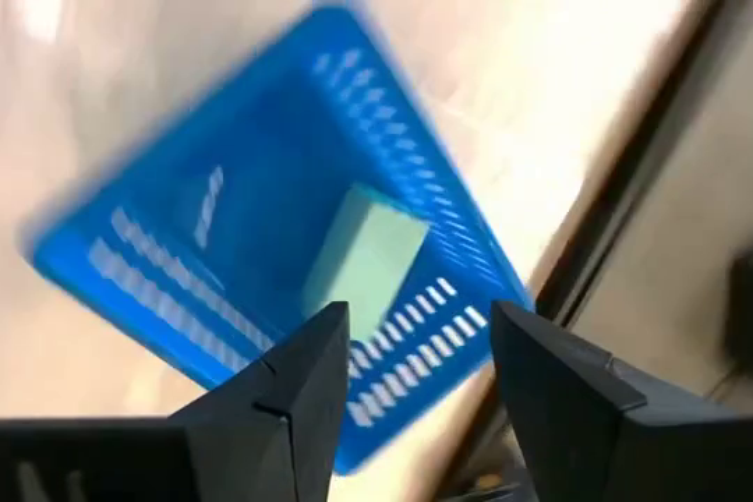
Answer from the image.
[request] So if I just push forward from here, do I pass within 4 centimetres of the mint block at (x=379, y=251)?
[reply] Yes.
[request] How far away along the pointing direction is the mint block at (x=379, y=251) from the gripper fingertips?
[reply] Roughly 8.9 centimetres ahead of the tips.
